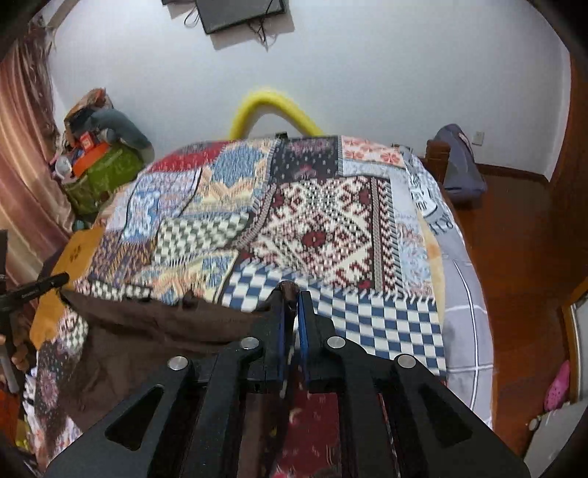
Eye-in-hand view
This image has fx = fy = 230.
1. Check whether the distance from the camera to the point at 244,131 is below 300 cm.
yep
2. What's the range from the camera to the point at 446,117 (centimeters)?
89.1 cm
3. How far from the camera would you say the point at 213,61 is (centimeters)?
86.0 cm
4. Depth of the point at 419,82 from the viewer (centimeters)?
78.8 cm
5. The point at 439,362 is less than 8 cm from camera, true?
nope
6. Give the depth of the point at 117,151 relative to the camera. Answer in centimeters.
112.6 cm
